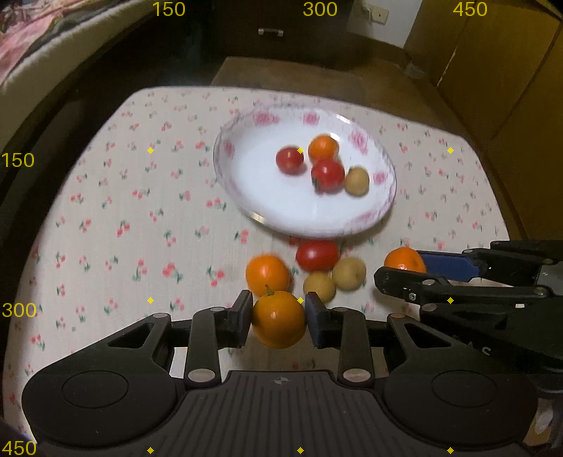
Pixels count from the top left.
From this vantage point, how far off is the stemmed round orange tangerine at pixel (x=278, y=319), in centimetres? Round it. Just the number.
14
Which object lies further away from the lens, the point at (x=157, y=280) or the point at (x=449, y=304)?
point at (x=157, y=280)
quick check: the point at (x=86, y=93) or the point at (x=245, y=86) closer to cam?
point at (x=86, y=93)
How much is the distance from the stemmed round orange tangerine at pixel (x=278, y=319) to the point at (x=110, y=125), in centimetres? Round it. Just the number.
34
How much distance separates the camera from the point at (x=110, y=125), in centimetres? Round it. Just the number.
29
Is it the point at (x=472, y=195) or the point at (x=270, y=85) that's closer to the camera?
point at (x=472, y=195)
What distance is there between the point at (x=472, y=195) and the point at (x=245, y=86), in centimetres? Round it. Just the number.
39
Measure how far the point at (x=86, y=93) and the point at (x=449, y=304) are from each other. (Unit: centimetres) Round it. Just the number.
48
